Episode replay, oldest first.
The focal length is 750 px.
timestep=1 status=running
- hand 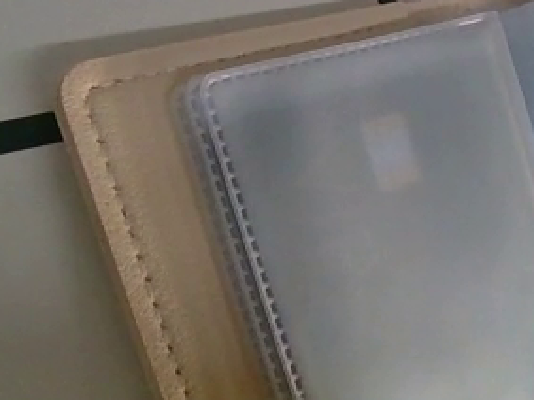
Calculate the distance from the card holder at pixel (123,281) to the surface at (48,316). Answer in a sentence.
The distance separating the card holder at pixel (123,281) and the surface at (48,316) is roughly 10 millimetres.

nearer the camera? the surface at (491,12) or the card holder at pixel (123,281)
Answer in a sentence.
Looking at the surface at (491,12) and the card holder at pixel (123,281), the camera sits closer to the card holder at pixel (123,281).

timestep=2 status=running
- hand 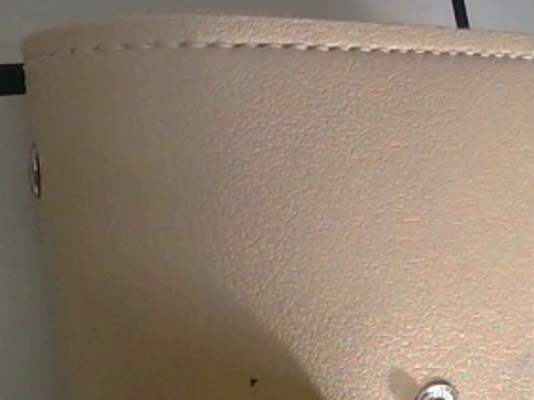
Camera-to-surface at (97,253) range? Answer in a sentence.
From where the picture was taken, the surface at (97,253) is about 84 millimetres away.

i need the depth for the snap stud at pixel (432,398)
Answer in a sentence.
From the viewpoint of this photo, the snap stud at pixel (432,398) is 98 millimetres away.

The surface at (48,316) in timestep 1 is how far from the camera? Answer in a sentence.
The distance from the camera to the surface at (48,316) in timestep 1 is 95 millimetres.

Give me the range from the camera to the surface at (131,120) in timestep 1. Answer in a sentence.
From the lens, the surface at (131,120) in timestep 1 is about 100 millimetres away.

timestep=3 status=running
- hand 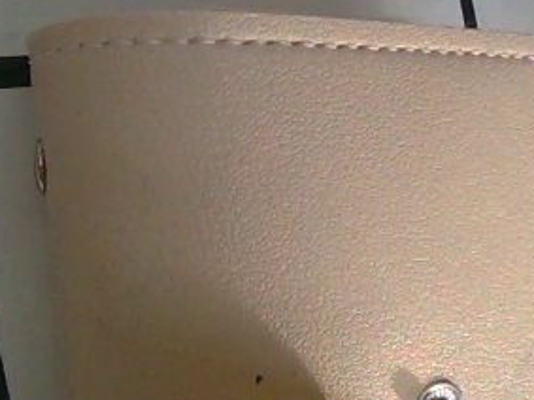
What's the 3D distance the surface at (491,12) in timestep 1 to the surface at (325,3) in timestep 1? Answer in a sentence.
The direct distance between the surface at (491,12) in timestep 1 and the surface at (325,3) in timestep 1 works out to 29 millimetres.

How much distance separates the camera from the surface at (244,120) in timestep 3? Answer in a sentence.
The camera sees the surface at (244,120) in timestep 3 at a depth of 85 millimetres.

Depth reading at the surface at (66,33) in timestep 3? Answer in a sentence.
The distance between the lens and the surface at (66,33) in timestep 3 is 84 millimetres.

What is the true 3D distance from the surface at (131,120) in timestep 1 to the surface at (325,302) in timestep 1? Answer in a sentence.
The straight-line distance between the surface at (131,120) in timestep 1 and the surface at (325,302) in timestep 1 is 36 millimetres.

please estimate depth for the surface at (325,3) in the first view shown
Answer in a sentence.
By my estimate, the surface at (325,3) in the first view shown is 118 millimetres from the camera.

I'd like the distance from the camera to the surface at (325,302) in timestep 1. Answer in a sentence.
The estimated depth of the surface at (325,302) in timestep 1 from the camera is 104 millimetres.

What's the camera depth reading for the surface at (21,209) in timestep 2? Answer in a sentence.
From where the picture was taken, the surface at (21,209) in timestep 2 is about 97 millimetres away.

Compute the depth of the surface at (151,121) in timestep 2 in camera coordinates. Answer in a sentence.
From the lens, the surface at (151,121) in timestep 2 is about 83 millimetres away.

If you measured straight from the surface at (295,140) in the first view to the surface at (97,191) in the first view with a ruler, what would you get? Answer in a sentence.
A straight line from the surface at (295,140) in the first view to the surface at (97,191) in the first view would be 27 millimetres long.

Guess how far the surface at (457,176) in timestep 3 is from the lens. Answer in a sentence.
The surface at (457,176) in timestep 3 sits 99 millimetres from the camera.

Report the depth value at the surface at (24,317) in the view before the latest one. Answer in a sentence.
Relative to the camera, the surface at (24,317) in the view before the latest one sits at a depth of 96 millimetres.

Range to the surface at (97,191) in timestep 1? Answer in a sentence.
The surface at (97,191) in timestep 1 appears at a camera distance of 97 millimetres.

